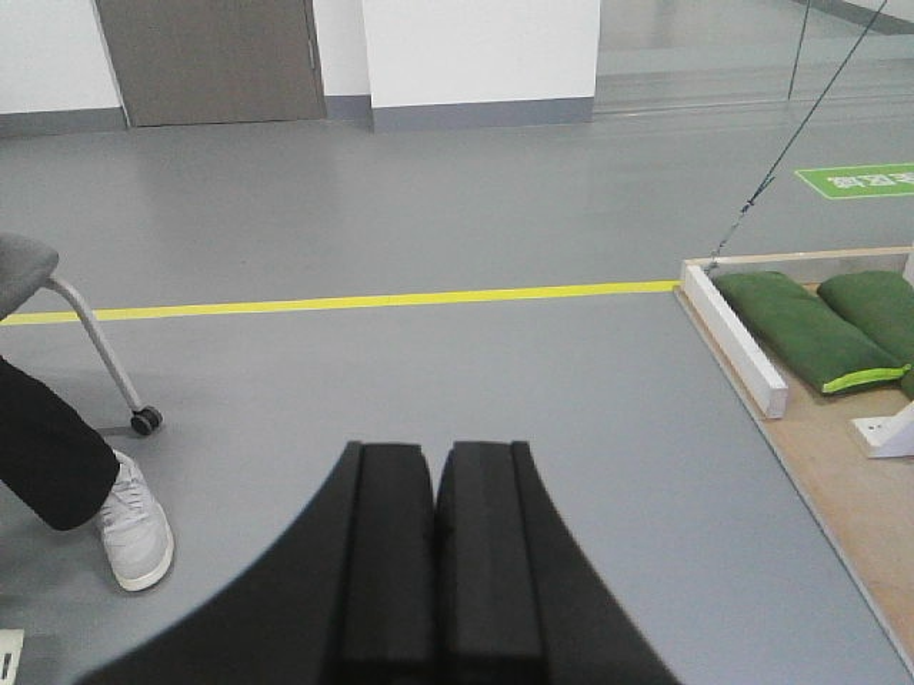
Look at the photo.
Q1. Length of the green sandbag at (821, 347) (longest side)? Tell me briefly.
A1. Approximately 41.2 centimeters.

